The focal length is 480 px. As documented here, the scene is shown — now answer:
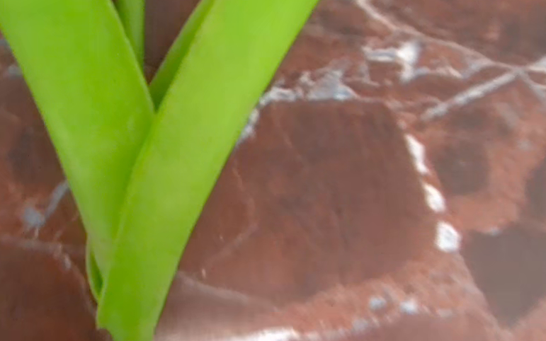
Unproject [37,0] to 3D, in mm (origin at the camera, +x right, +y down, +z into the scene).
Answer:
(-42, -29, 78)

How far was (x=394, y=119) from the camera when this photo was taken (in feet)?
0.388

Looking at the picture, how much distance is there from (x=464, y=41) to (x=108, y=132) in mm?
82

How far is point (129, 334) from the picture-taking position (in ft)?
0.323

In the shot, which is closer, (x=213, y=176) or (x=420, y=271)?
(x=213, y=176)

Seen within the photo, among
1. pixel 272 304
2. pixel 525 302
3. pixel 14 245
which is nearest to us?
pixel 14 245

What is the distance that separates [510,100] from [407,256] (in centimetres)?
4.1

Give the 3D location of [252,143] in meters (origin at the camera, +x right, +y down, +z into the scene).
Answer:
(-0.005, -0.005, 0.106)

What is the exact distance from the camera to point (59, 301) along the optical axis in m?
0.094

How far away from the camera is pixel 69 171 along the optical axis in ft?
0.284

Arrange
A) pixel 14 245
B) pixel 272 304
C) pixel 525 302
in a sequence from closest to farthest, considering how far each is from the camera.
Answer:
pixel 14 245 → pixel 272 304 → pixel 525 302

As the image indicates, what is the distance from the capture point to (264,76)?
10.1 centimetres

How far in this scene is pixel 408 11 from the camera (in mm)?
116

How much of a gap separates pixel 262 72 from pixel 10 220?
0.059m

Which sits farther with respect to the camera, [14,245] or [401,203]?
[401,203]

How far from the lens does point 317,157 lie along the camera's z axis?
0.369ft

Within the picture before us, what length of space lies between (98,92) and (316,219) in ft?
0.183

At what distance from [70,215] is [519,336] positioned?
112 millimetres

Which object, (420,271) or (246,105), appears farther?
(420,271)

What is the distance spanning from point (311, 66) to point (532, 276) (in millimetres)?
74

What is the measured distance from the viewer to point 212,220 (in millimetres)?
105

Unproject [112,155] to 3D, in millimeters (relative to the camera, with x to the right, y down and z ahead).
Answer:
(-31, -2, 88)

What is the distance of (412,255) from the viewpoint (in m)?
0.125
